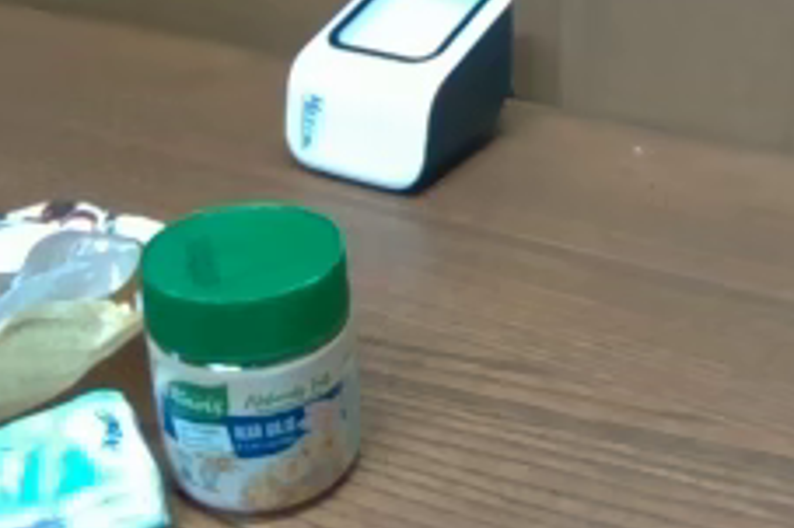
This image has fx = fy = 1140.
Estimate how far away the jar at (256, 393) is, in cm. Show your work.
Physical size ≈ 9.8 cm
Endpoints: (235, 209), (270, 508)
Size in pixels = √((270 - 235)² + (508 - 209)²) = 301 px
Distance = focal length · physical size / size in pixels = 1140 · 9.8 / 301 = 37.1 cm
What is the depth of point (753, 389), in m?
0.44
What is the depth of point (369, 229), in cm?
55.7
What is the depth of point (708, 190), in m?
0.60
